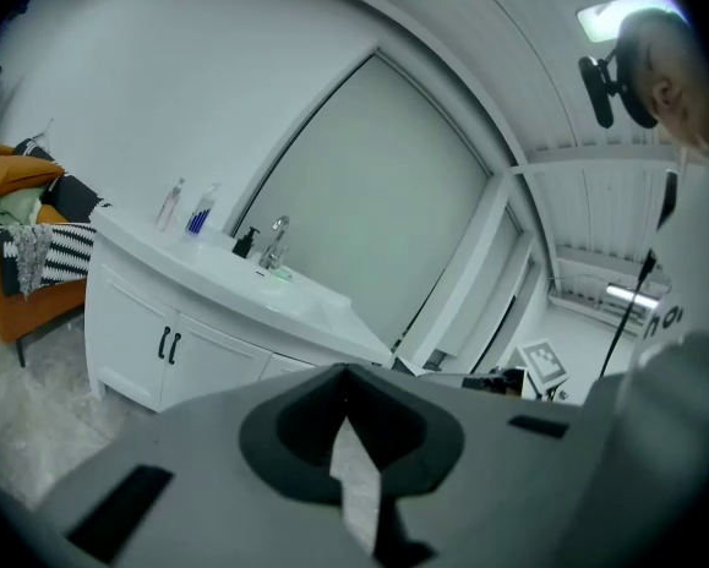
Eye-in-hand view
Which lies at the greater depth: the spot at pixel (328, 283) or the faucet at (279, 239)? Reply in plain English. Out of the spot at pixel (328, 283) and the faucet at (279, 239), the one further from the camera is the spot at pixel (328, 283).
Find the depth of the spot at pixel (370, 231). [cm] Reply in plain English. The range from the camera to the spot at pixel (370, 231) is 122.0 cm.
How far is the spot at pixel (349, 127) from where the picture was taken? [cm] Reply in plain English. The camera is separated from the spot at pixel (349, 127) by 96.5 cm.
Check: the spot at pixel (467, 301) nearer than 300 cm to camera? yep
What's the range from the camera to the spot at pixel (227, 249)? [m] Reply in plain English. In camera coordinates, the spot at pixel (227, 249) has a depth of 0.703 m.
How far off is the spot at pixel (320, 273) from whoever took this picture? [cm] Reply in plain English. Relative to the camera, the spot at pixel (320, 273) sits at a depth of 117.4 cm.
